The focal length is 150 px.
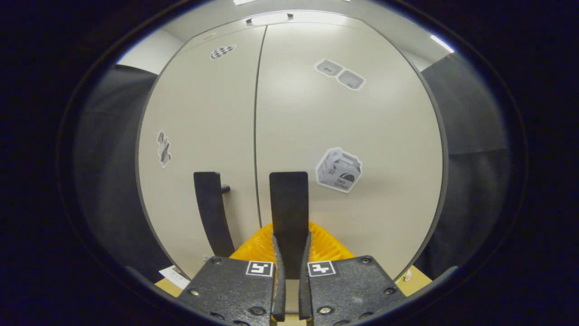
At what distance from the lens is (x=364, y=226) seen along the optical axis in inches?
5.50

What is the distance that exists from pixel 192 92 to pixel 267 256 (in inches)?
9.68

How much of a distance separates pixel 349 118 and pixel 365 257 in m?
0.14

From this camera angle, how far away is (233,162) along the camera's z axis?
150 mm

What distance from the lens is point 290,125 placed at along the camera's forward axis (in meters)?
0.14

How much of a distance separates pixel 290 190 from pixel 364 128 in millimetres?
107

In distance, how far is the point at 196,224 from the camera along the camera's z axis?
0.16m

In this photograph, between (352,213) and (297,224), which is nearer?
(297,224)

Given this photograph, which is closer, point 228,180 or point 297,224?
point 297,224

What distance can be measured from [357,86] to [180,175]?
25.9 centimetres

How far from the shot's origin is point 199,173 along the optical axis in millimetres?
114

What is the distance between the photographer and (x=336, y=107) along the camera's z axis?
0.14 m

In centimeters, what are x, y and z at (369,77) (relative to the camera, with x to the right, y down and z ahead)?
(10.2, -13.0, 13.1)

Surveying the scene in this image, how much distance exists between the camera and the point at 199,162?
15.3 centimetres

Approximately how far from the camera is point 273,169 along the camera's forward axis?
146 mm

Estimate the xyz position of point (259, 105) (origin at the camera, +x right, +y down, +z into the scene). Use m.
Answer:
(-0.034, -0.077, 0.144)

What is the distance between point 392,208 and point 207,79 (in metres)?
0.32

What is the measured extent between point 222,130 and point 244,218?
118 mm

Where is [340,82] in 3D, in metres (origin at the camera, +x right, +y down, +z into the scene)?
(0.059, -0.111, 0.135)

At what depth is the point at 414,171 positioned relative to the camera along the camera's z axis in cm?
13.1

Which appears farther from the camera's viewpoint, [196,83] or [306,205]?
[196,83]
